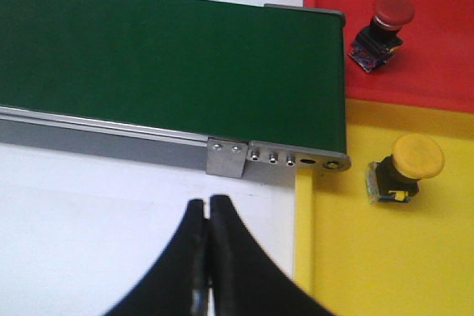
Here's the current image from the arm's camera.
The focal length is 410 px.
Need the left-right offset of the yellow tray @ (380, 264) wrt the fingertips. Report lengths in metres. 0.142 metres right
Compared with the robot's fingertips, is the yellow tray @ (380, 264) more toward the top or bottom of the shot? bottom
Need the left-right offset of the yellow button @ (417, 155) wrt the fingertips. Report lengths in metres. 0.159 metres right
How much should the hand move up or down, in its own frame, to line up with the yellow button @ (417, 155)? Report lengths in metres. 0.065 metres down
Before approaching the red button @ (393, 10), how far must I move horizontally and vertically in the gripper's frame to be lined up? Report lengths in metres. 0.176 metres right, 0.031 metres up
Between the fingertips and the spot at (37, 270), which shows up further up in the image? the fingertips
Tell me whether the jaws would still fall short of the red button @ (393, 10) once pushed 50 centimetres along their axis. no
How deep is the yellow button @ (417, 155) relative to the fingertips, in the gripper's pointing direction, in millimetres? 181 millimetres
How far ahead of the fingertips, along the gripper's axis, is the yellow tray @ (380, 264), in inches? 6.9 inches
